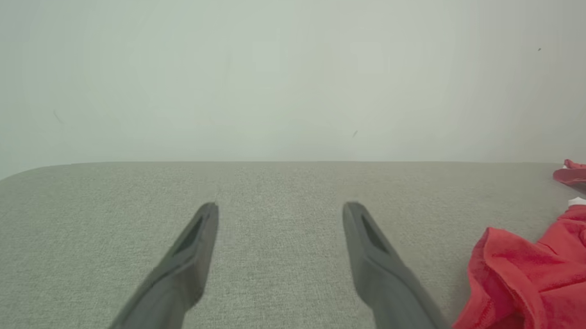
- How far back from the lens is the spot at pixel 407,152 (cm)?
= 73.2
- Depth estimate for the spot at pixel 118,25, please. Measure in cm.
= 54.5
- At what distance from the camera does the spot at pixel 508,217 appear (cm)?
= 37.3
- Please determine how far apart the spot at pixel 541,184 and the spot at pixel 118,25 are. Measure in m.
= 0.745
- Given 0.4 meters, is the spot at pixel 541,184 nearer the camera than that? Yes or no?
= no
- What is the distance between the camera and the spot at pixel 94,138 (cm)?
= 59.8
